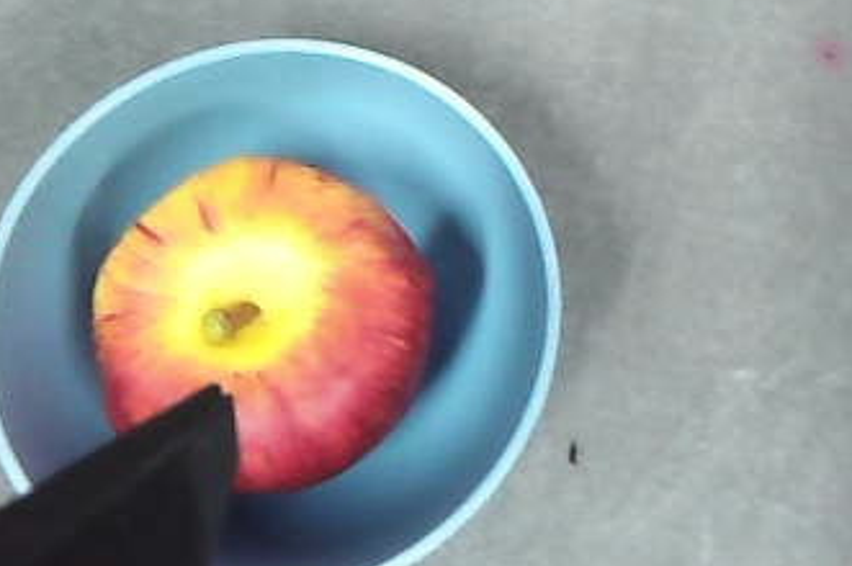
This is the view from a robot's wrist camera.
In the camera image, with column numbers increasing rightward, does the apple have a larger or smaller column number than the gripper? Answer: Smaller
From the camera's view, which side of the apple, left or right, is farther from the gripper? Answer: Left
